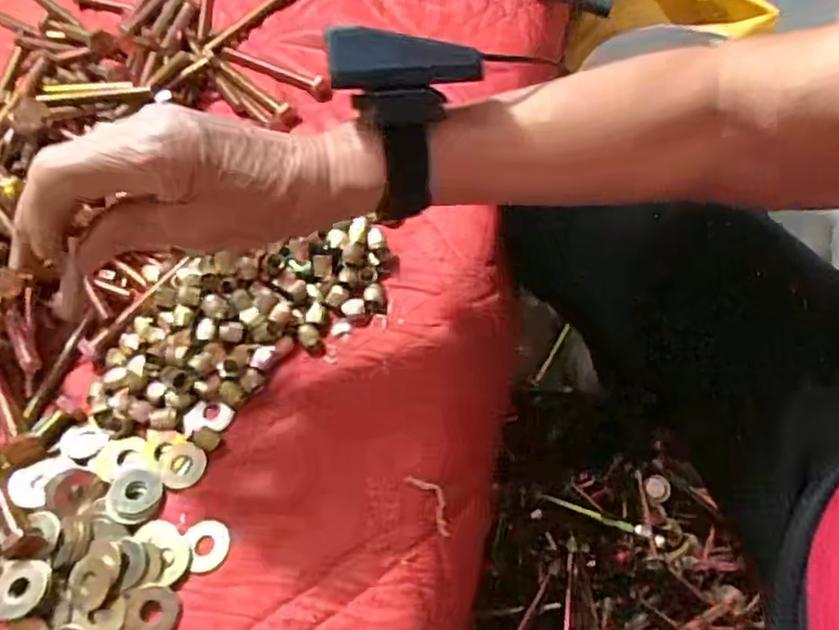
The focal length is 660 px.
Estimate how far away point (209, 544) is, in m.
0.334
